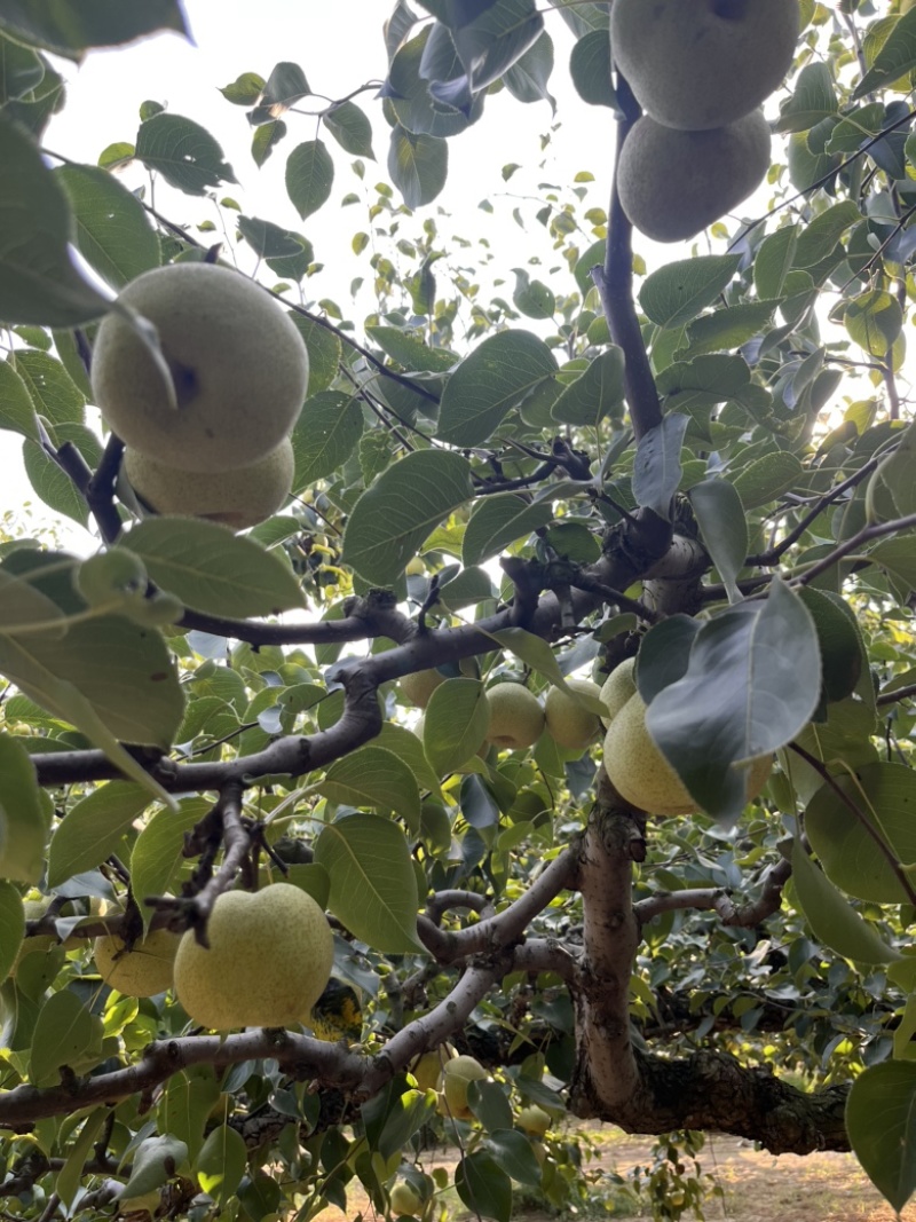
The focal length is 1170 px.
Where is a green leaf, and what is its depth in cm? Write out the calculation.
Location: (739, 695)
Endpoints: (688, 788), (795, 596)
Size in the image = √((795 - 688)² + (788 - 596)²) = 220 px
Actual size ≈ 9.3 cm
Depth = focal length · actual size / size in the image = 1170 · 9.3 / 220 = 49.5 cm
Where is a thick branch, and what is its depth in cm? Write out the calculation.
Location: (621, 290)
Endpoints: (617, 77), (639, 436)
Size in the image = √((639 - 617)² + (436 - 77)²) = 360 px
Actual size ≈ 23.3 cm
Depth = focal length · actual size / size in the image = 1170 · 23.3 / 360 = 75.7 cm
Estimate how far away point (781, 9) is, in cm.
65.6
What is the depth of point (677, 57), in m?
0.641
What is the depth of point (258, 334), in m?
0.566
